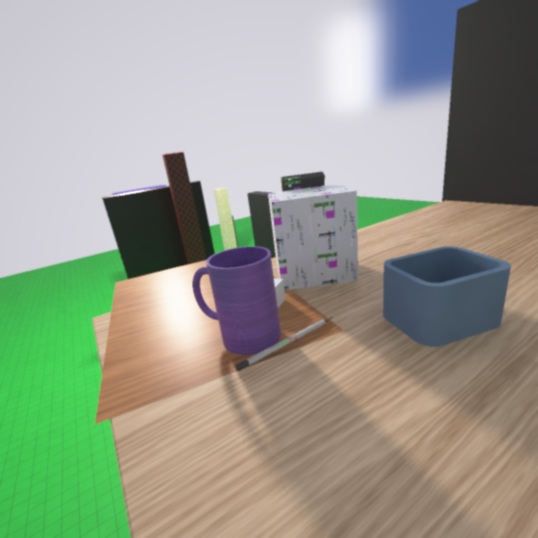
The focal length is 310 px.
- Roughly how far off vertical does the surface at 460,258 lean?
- 0 degrees.
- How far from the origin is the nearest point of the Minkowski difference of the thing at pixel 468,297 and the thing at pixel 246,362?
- 6 cm.
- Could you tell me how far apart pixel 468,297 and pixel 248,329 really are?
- 23 cm.
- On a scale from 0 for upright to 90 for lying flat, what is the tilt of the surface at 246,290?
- 0 degrees.
